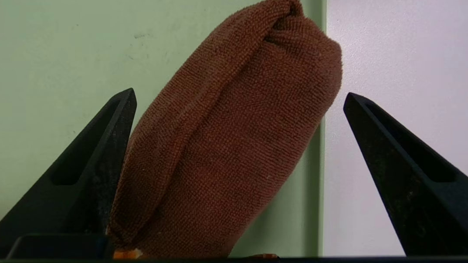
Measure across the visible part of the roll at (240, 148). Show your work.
Actual span ≈ 7.1 cm
Edge pixels: (163, 88), (284, 182)
Span in pixels = √((284 − 163)² + (182 − 88)²) = 153 px
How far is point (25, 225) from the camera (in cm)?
6.3
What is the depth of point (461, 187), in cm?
7.2
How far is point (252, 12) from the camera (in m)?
0.114
